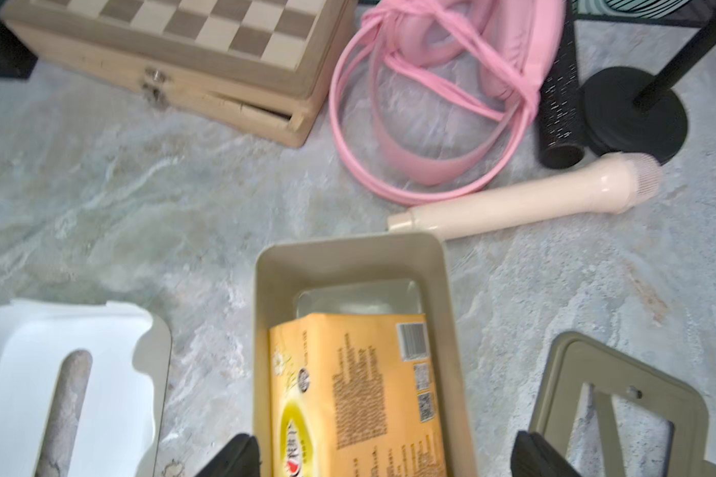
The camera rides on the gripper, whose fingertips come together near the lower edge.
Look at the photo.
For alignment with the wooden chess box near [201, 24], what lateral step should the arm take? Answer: 0.156 meters left
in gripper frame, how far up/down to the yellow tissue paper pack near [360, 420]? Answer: 0.071 meters down
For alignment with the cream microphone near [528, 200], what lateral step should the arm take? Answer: 0.123 meters right
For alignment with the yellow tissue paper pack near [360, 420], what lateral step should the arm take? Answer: 0.012 meters left
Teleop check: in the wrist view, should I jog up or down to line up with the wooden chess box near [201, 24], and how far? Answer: 0.122 meters up
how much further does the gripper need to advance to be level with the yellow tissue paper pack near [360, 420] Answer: Around 0.068 meters
